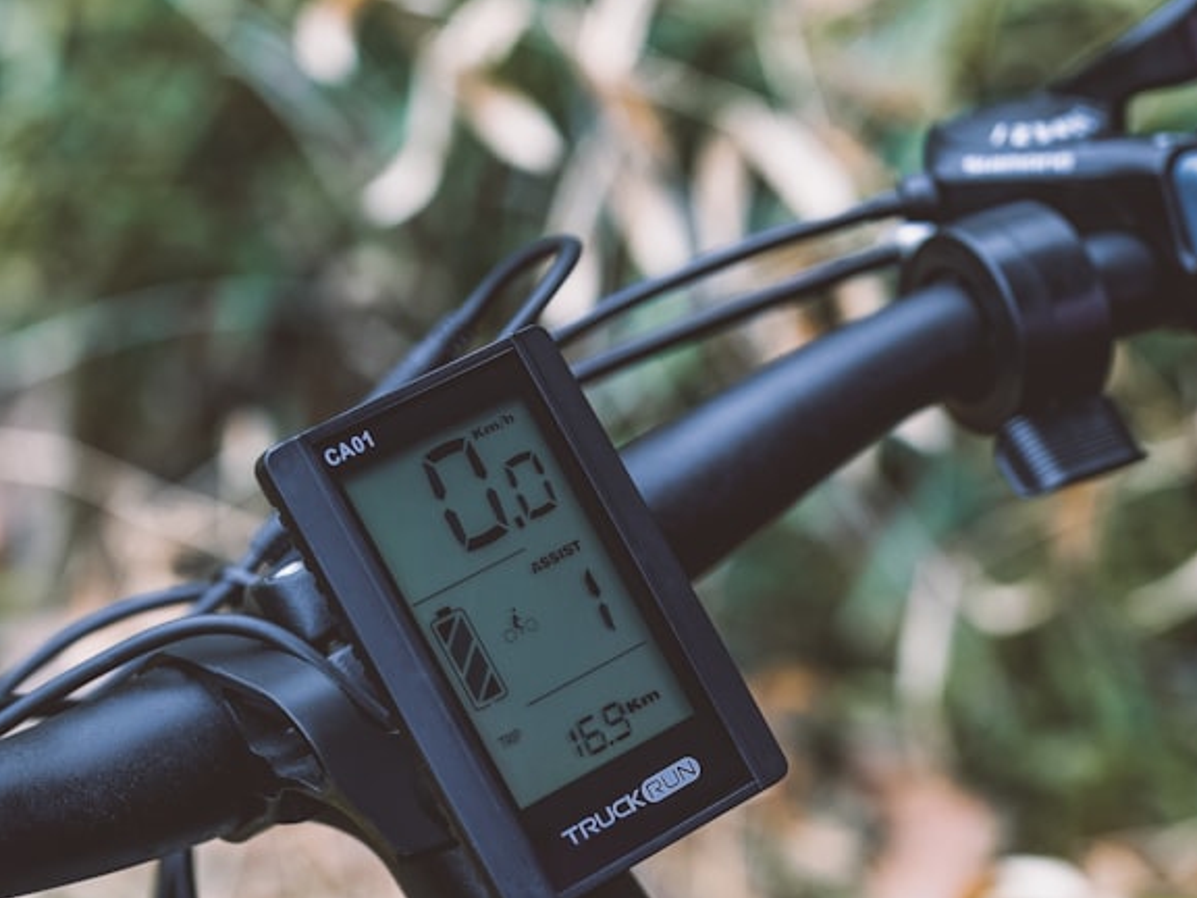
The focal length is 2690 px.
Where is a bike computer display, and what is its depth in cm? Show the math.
Pixel: (522, 620)
Edge pixels: (393, 395), (655, 849)
Span in pixels = √((655 - 393)² + (849 - 395)²) = 524 px
Real span ≈ 8.3 cm
Depth = focal length × real span / span in pixels = 2690 × 8.3 / 524 = 42.6 cm
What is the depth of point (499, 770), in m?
0.42
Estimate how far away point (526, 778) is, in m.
0.42
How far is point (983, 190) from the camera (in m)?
0.53
